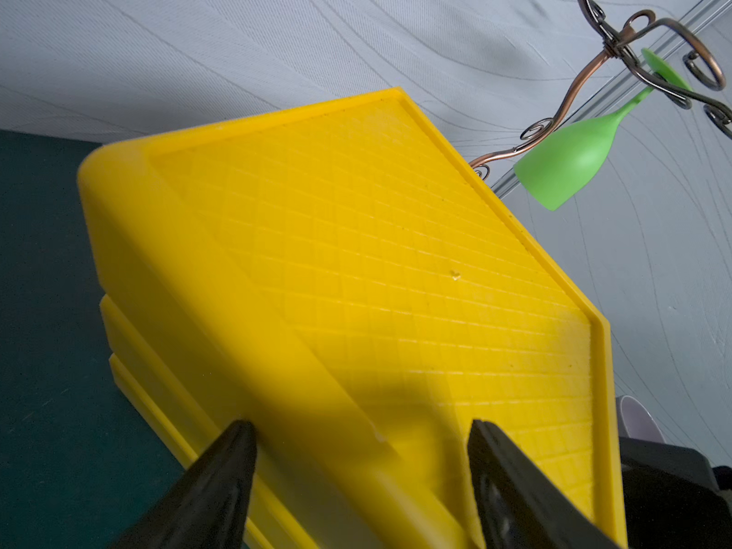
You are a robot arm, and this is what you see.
larger camera distance the surface at (677, 121) or the surface at (335, 331):
The surface at (677, 121).
larger camera distance the surface at (75, 524) or the surface at (135, 152):
The surface at (75, 524).
larger camera distance the surface at (297, 161) or the surface at (28, 475):
The surface at (28, 475).
distance from camera to the surface at (315, 398):
3.2 inches.
the surface at (297, 161) / the surface at (28, 475) distance:
9.5 inches.
